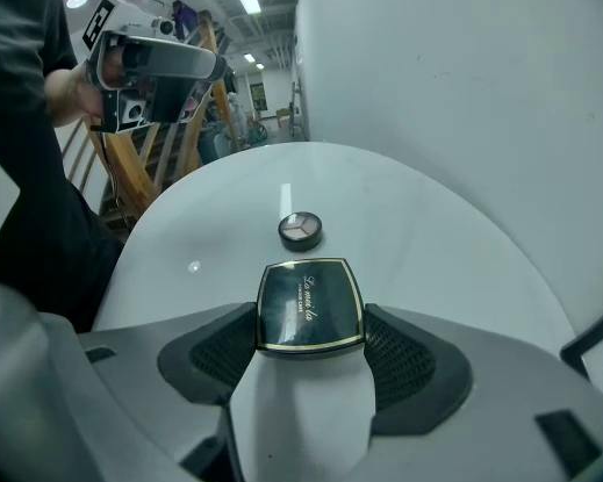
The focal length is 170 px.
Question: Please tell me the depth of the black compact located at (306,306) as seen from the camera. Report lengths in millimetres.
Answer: Somewhere near 98 millimetres.

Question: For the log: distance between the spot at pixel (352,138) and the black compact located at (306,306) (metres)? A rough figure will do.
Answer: Around 0.81 metres.

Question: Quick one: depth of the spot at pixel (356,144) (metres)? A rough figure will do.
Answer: Around 0.67 metres.

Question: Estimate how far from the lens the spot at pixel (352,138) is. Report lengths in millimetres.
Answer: 695 millimetres, roughly.

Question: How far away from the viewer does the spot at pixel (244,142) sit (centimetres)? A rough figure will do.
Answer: Its depth is about 284 centimetres.

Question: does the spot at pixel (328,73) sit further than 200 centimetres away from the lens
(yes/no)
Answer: No

